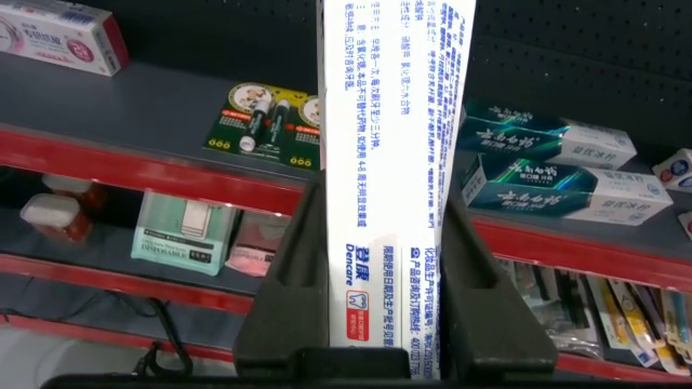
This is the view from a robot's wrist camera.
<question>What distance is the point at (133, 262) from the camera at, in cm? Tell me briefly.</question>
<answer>The point at (133, 262) lies at roughly 71.7 centimeters from the camera.</answer>
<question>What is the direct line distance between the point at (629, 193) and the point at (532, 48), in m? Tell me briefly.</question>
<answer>The 3D distance between the point at (629, 193) and the point at (532, 48) comes to 0.280 meters.</answer>
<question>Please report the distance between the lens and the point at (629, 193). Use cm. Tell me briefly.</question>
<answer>The point at (629, 193) sits 36.7 centimeters from the camera.</answer>
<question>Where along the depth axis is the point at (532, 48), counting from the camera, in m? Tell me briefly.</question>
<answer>From the viewpoint of this photo, the point at (532, 48) is 0.536 meters away.</answer>
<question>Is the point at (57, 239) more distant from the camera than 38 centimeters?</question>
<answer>Yes</answer>
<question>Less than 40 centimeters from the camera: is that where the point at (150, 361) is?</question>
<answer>No</answer>
